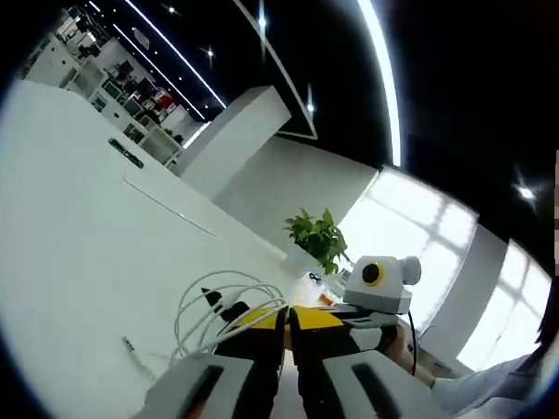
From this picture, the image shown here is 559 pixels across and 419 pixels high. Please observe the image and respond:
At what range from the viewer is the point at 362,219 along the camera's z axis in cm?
225.8

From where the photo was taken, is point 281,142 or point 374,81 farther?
point 281,142

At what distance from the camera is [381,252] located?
1966mm

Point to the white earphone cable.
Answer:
(221, 309)

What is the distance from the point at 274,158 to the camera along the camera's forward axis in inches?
134.84

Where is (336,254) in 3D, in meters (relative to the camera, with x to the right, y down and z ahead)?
(0.272, 0.218, 0.889)

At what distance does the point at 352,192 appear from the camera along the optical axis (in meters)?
2.435

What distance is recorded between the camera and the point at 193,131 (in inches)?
183.10

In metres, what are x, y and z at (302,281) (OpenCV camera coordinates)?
(0.113, 0.350, 0.893)

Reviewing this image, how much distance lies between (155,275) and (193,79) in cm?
560.7

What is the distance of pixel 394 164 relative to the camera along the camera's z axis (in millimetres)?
2057

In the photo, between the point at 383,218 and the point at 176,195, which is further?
the point at 383,218

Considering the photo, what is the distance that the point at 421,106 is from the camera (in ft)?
4.836

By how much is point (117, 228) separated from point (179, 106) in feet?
21.320

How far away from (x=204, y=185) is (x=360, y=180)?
217.1cm

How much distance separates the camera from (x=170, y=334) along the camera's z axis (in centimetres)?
11.4

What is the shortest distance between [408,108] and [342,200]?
4.850 ft

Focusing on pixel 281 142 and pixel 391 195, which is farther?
pixel 281 142
